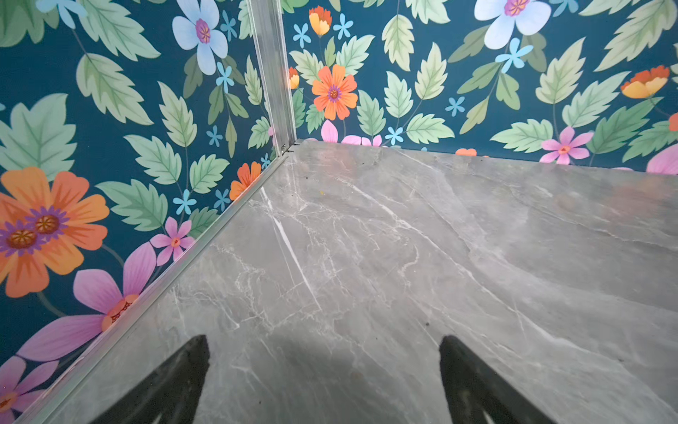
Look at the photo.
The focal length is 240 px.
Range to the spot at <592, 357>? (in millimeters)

Somewhere near 162 millimeters.

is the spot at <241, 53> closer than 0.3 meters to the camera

no

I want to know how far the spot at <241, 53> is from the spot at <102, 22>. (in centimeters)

Best guess: 19.3 centimeters.

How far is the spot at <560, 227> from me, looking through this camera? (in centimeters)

It's roughly 25.3 centimeters from the lens.

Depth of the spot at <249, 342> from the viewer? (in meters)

About 0.186 meters from the camera.

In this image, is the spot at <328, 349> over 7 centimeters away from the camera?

yes

